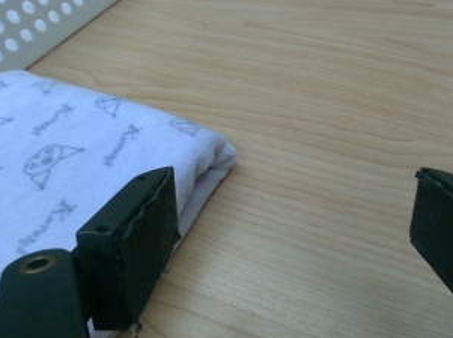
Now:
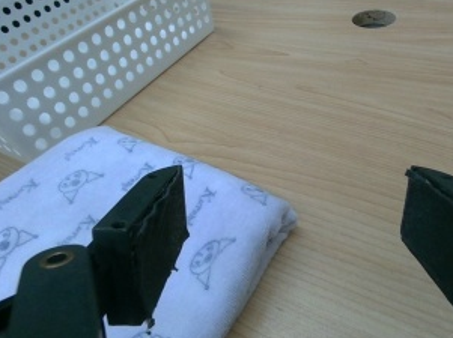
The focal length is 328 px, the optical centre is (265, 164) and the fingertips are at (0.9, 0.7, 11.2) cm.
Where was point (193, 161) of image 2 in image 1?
[119, 100]
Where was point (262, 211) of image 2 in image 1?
[189, 141]
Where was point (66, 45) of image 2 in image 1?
out of view
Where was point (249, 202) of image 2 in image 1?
[176, 134]
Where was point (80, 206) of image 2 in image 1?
out of view
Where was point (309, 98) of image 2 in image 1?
[258, 34]
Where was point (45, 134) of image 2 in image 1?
out of view
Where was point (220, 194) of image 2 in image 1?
[145, 130]
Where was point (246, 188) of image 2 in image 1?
[175, 122]
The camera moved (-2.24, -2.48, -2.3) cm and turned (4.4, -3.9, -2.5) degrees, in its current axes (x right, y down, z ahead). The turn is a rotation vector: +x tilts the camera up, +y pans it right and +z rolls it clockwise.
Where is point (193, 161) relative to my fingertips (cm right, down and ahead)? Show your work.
Same point in image 1: (119, 100)
Lens distortion: small
Without the rotation = (119, 100) rotated by (-4.4, 3.9, 2.5) degrees = (149, 122)
Disparity in x = 149 - 193 = -44 px
Pixels from centre = 149 - 265 = -116 px
Depth = (focal length × move right - pixels from centre × move ahead) / disparity = (328 × (-2.24) - (-116) × (-2.3)) / (-44) = (-734.72 - 266.8) / (-44) = -1001.52 / (-44) = 22.8 cm
Right of the camera = (x - centre x) × depth / focal length = (193 - 265) × 22.8 / 328 = -5.0 cm
Down from the camera = (y - centre y) × depth / focal length = (161 - 164) × 22.8 / 328 = -0.2 cm
From the fingertips = (right, down, depth) - fingertips = (-5.0, -0.2, 22.8) - (0.9, 0.7, 11.2) = (-5.9, -0.9, 11.6) cm
Would the fingertips close on that exact spot? no
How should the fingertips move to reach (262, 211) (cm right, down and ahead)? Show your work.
Same point in image 1: (189, 141)
Lens distortion: small
Without the rotation = (189, 141) rotated by (-4.4, 3.9, 2.5) degrees = (213, 164)
Disparity in x = 213 - 262 = -49 px
Pixels from centre = 213 - 265 = -52 px
Depth = (focal length × move right - pixels from centre × move ahead) / disparity = (328 × (-2.24) - (-52) × (-2.3)) / (-49) = (-734.72 - 119.6) / (-49) = -854.32 / (-49) = 17.4 cm
Right of the camera = (x - centre x) × depth / focal length = (262 - 265) × 17.4 / 328 = -0.2 cm
Down from the camera = (y - centre y) × depth / focal length = (211 - 164) × 17.4 / 328 = 2.5 cm
From the fingertips = (right, down, depth) - fingertips = (-0.2, 2.5, 17.4) - (0.9, 0.7, 11.2) = (-1.1, 1.8, 6.2) cm
Would the fingertips close on that exact spot? no
